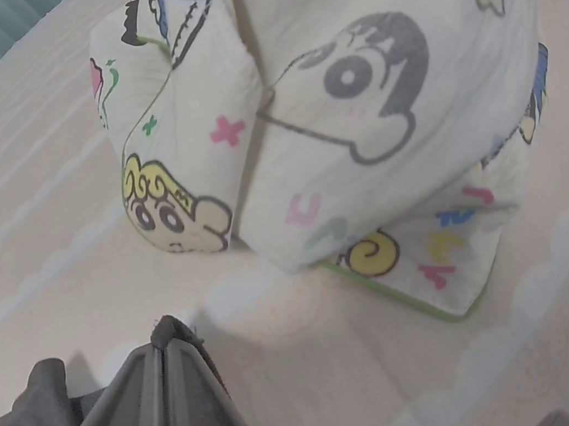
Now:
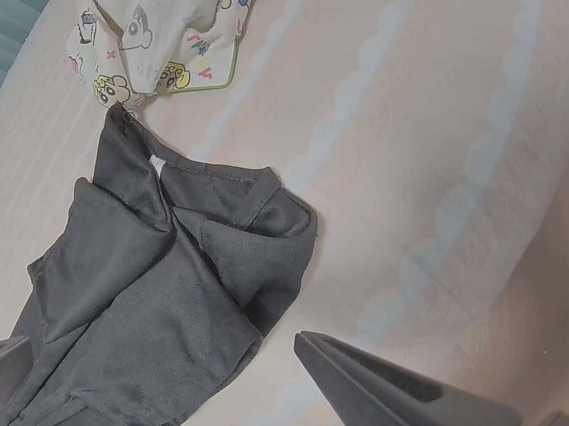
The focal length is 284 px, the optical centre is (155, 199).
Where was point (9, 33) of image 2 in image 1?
[33, 2]
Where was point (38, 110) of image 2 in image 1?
[22, 113]
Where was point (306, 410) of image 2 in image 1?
out of view
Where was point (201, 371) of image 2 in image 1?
out of view
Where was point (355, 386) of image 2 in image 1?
on the gripper
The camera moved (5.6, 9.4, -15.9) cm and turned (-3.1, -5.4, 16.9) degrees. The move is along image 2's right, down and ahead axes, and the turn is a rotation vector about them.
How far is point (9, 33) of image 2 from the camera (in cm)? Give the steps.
Match in image 1: (33, 2)
Lens distortion: too large to triangulate
Depth by eye ≈ 126.0 cm
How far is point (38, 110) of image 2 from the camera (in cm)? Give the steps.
Match in image 1: (22, 113)
Lens distortion: too large to triangulate
Depth by eye ≈ 53.2 cm
